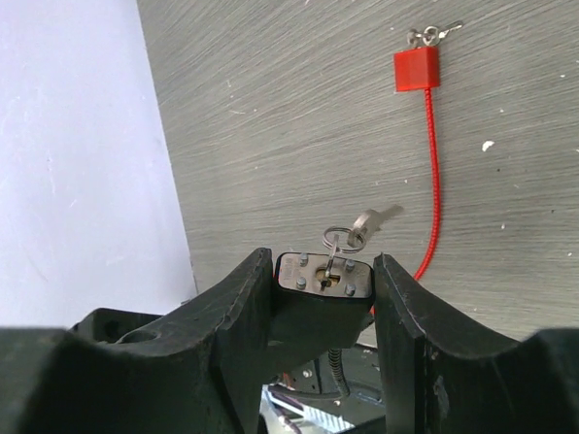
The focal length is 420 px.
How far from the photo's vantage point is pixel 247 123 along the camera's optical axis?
21.76 inches

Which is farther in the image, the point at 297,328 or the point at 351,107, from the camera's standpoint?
the point at 351,107

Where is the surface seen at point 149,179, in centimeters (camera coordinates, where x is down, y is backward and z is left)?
(-7.3, -83.4, 26.6)

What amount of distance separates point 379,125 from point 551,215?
167 millimetres

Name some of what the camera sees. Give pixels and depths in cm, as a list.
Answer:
- padlock (324,283): 13.9 cm
- table (550,174): 27.1 cm

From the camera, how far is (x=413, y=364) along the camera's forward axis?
7.1 cm

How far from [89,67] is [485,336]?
0.86m

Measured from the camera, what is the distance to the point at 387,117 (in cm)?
37.2

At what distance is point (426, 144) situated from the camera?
0.34 metres

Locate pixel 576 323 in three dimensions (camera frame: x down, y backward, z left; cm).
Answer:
(7.6, -27.6, -20.2)

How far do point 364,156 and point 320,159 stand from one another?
66mm

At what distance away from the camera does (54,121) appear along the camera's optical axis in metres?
0.74

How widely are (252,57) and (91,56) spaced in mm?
417

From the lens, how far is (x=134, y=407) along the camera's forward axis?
4.9 cm

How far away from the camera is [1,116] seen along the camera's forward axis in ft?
2.31

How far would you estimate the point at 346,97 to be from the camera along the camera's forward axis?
40.6 centimetres

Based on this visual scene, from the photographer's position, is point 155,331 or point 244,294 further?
point 244,294

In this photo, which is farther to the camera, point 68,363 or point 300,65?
point 300,65
